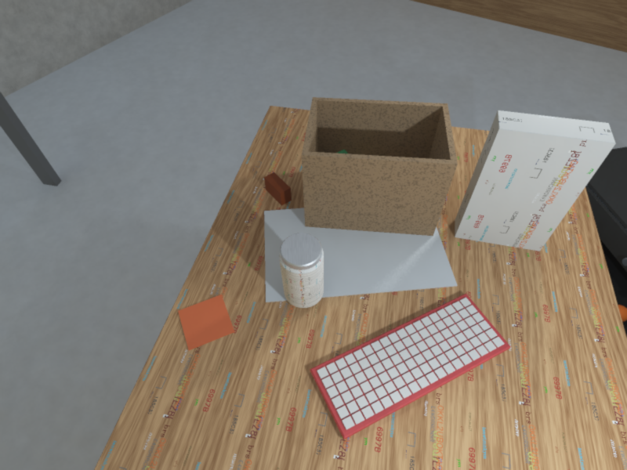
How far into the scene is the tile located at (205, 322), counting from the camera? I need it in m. 0.822 m.
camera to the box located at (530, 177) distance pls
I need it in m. 0.773 m.
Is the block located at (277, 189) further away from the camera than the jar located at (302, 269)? Yes.
